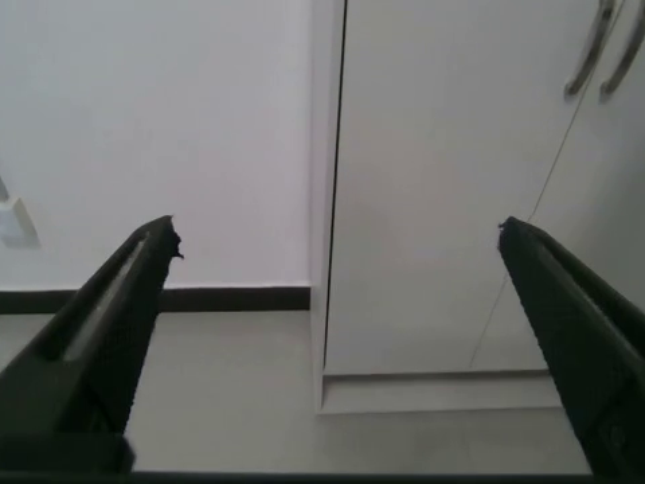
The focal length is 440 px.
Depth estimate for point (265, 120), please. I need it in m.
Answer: 0.615
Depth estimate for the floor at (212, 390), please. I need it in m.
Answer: 0.717
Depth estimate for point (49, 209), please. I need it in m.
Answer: 0.672
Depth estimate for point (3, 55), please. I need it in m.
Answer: 0.537
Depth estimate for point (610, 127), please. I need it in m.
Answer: 0.409
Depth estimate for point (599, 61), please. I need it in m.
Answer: 0.368
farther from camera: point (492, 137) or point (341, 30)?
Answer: point (492, 137)
